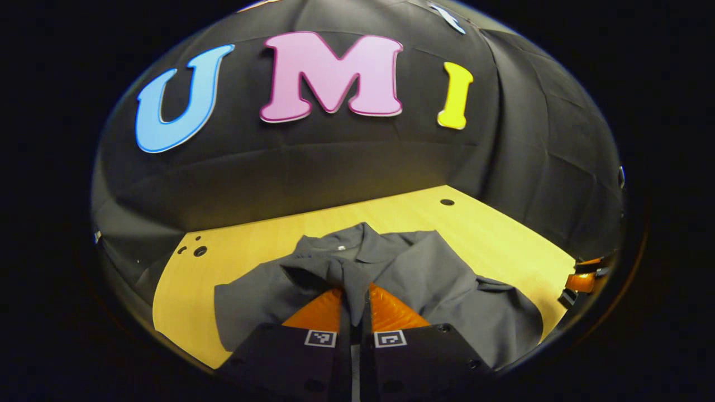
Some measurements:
Question: Tell me: the surface at (382, 80) or the desk at pixel (503, 234), which is nearer the camera?
Answer: The surface at (382, 80).

Question: What's the depth to the surface at (432, 209)? Report lengths in m.
Answer: Roughly 0.534 m.

